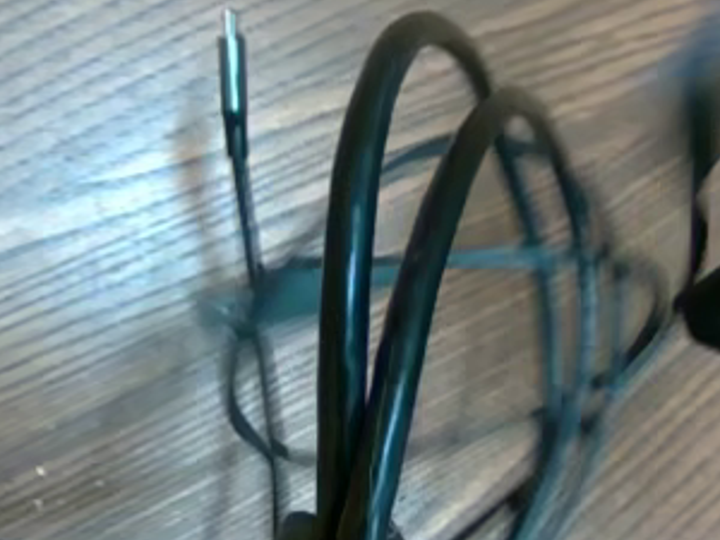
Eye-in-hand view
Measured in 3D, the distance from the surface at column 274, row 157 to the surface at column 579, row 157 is 13.6 cm.
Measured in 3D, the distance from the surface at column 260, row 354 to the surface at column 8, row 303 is 8.8 cm.
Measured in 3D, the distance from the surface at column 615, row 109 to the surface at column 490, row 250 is 9.3 cm.
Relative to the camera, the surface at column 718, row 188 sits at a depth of 36.7 cm.
